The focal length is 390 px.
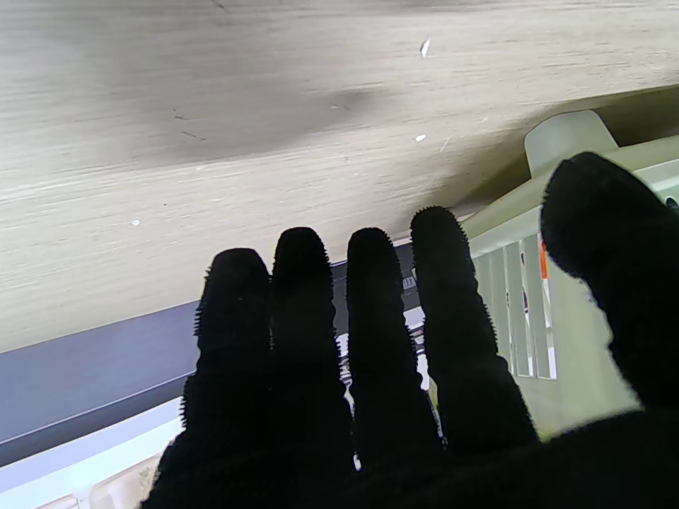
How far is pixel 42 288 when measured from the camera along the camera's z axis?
0.932 ft

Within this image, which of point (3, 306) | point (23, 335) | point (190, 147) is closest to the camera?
point (190, 147)

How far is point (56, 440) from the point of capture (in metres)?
0.51

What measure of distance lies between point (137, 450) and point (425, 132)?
21.29 inches

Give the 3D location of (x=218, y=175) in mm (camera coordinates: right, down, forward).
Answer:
(-56, -37, 186)

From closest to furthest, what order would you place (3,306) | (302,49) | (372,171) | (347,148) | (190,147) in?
(302,49) → (190,147) → (347,148) → (372,171) → (3,306)

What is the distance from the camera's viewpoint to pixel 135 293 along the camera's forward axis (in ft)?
1.28

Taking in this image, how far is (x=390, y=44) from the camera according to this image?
12.6 centimetres

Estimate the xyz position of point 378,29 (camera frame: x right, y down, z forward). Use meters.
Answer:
(0.012, -0.070, 0.118)

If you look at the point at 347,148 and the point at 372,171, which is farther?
the point at 372,171

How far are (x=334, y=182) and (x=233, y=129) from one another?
97 millimetres

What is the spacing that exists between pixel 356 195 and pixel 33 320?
333 millimetres

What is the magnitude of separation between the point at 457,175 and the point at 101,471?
0.55 metres

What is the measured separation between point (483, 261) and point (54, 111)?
0.957 ft

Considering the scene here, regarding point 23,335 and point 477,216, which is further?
point 23,335

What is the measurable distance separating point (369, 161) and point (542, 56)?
3.93 inches

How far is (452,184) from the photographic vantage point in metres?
0.33

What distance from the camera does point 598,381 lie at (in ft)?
0.67

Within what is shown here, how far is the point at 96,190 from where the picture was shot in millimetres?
169

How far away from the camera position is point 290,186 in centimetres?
22.6

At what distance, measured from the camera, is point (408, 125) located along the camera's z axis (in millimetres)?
191

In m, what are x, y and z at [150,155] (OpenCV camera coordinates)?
(-0.072, -0.038, 0.154)

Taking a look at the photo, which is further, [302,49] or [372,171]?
[372,171]
